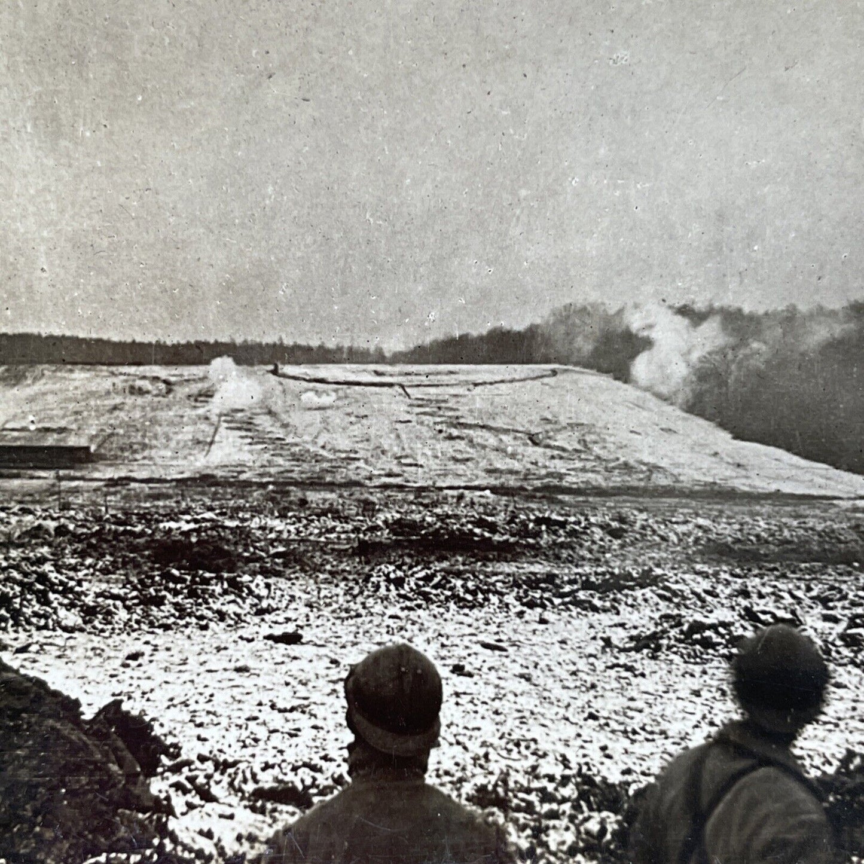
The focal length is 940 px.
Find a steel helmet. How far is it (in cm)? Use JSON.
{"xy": [395, 701], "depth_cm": 205.5}
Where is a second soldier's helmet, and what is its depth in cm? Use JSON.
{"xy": [780, 678], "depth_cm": 225.3}
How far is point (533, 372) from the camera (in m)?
2.511
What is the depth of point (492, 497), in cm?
249.3
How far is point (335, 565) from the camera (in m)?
2.439
